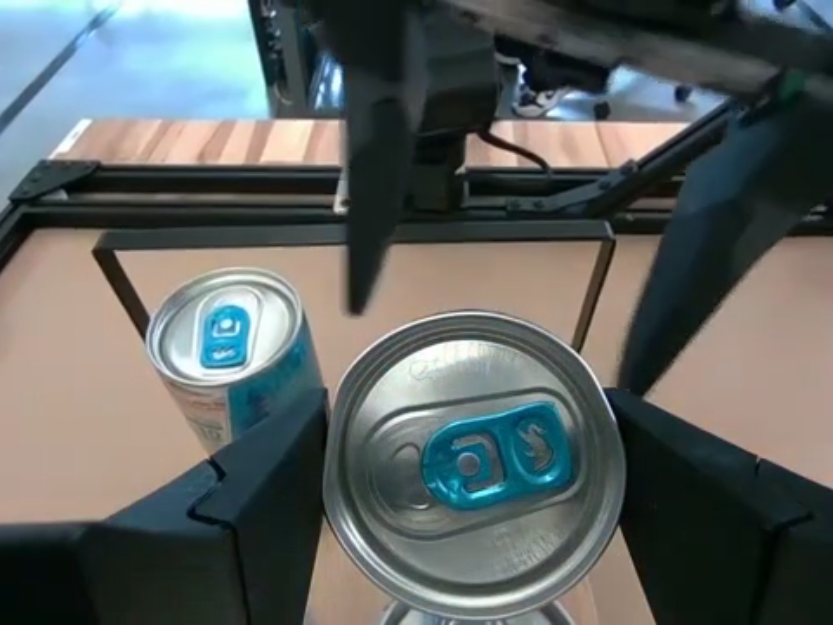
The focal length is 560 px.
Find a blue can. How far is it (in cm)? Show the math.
Position in the image: (228, 335)
Edges: (167, 386), (302, 308)
Size in pixels = sqrt((302 - 167)^2 + (386 - 308)^2) = 156 px
Real size: about 4.7 cm
Distance from the camera = focal length * real size / size in pixels = 560 * 4.7 / 156 = 16.9 cm
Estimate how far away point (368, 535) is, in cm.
9.1
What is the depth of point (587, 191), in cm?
46.5
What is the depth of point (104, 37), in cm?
277.9
